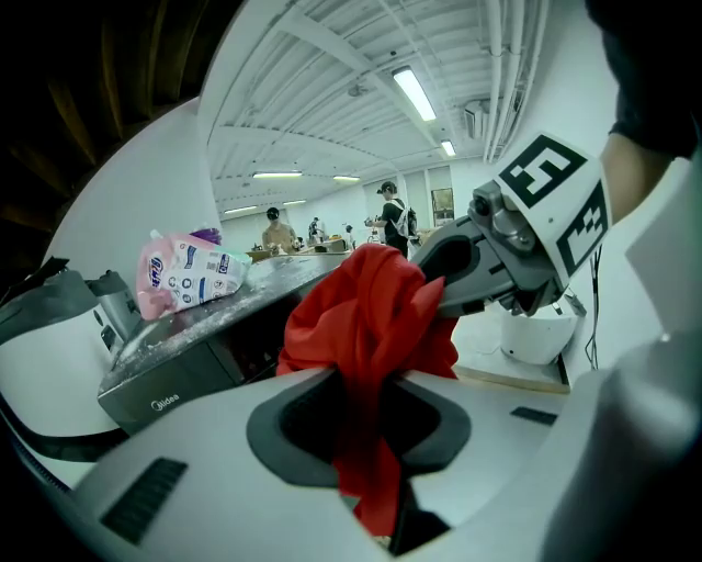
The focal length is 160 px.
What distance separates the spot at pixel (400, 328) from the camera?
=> 3.8in or so.
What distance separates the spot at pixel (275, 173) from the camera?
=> 114.8in or so.
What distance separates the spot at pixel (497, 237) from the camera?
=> 4.1in or so.
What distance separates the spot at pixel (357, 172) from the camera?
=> 168.9in or so.
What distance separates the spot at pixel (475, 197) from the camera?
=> 4.5in or so.
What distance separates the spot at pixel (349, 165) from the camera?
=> 147.4in or so.
